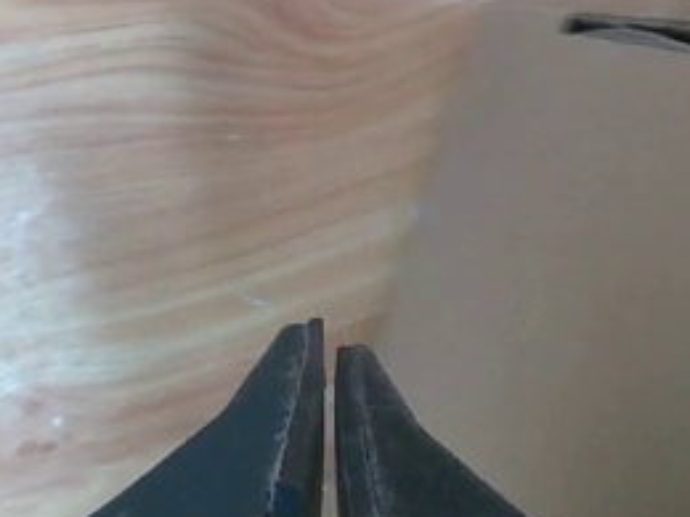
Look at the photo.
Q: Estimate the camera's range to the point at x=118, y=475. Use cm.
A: 27 centimetres
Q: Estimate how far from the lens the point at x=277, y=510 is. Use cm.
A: 9 centimetres
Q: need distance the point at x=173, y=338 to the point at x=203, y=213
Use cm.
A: 3 centimetres
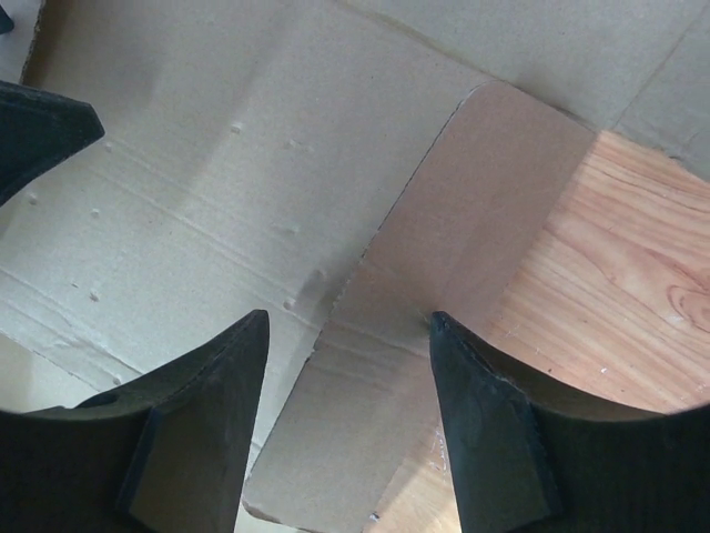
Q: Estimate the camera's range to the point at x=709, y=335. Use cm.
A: 16 centimetres
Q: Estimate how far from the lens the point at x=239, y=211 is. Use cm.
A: 17 centimetres
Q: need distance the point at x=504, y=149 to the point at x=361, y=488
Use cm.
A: 14 centimetres
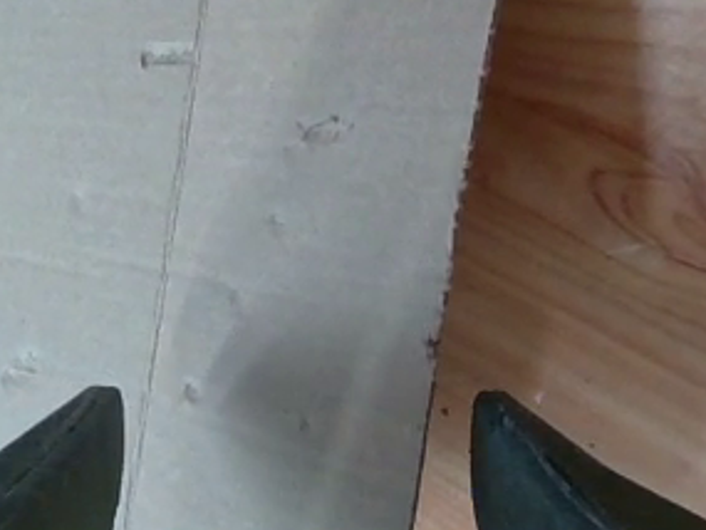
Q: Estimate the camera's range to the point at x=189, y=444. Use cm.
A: 16 centimetres
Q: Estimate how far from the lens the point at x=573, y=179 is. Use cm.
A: 16 centimetres
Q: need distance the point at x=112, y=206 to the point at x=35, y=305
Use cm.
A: 3 centimetres
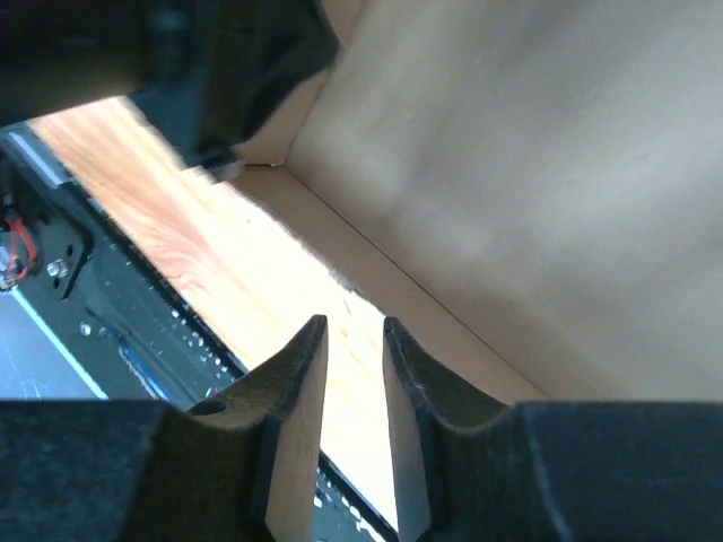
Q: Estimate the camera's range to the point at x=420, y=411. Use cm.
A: 7 centimetres
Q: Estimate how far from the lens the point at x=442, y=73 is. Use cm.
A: 20 centimetres
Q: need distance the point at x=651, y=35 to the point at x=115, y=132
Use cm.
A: 30 centimetres
